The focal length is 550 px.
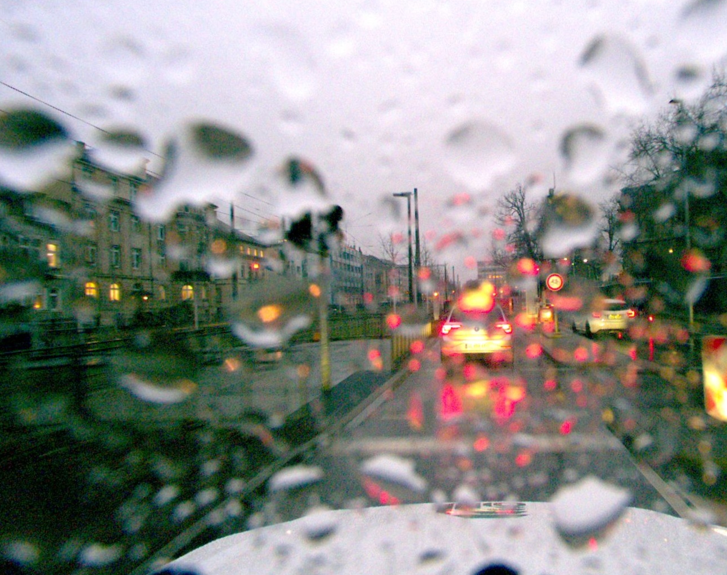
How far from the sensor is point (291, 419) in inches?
271

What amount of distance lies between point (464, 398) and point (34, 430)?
7.20m

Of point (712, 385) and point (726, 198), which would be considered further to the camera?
point (726, 198)

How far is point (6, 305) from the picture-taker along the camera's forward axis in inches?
1949

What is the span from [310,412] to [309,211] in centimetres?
345

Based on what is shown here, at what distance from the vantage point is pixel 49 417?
762 centimetres

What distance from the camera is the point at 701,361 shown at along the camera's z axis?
4696 millimetres

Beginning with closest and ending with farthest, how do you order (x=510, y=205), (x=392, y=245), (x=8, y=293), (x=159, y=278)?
(x=510, y=205) → (x=392, y=245) → (x=8, y=293) → (x=159, y=278)

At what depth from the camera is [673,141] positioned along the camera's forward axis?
4.87m

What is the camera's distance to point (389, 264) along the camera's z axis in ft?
81.7

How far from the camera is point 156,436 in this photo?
22.2 feet

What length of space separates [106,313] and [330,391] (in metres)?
57.9

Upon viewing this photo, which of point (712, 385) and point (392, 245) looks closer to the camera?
point (712, 385)

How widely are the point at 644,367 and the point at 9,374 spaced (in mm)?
7454

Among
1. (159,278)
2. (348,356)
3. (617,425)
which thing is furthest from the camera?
(159,278)

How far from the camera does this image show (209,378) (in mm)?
7344

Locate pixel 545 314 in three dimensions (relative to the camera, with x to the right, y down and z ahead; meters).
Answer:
(6.47, 0.93, 18.27)

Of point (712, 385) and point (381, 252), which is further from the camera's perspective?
point (381, 252)

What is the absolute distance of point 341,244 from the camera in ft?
30.4

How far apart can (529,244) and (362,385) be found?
11.0m

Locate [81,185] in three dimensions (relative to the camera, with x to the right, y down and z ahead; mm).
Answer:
(-26052, -9624, 59312)

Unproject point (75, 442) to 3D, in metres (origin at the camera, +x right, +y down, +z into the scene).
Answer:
(-3.17, 1.75, 7.03)

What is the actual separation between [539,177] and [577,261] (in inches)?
124
